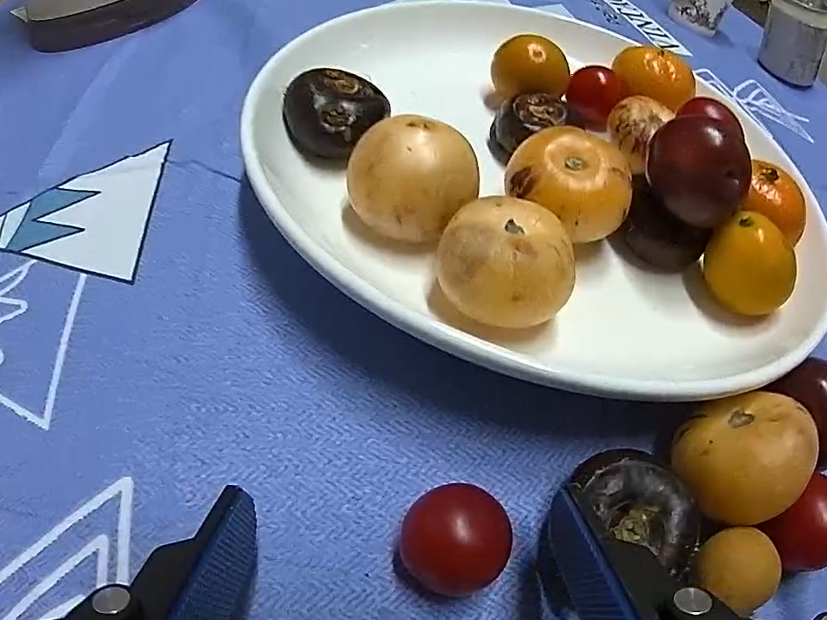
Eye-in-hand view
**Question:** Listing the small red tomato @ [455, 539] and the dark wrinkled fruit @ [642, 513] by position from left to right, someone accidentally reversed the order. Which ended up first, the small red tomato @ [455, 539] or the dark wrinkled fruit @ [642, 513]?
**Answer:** The dark wrinkled fruit.

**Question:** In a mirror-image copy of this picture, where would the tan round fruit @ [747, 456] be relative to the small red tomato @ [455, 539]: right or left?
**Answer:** Left.

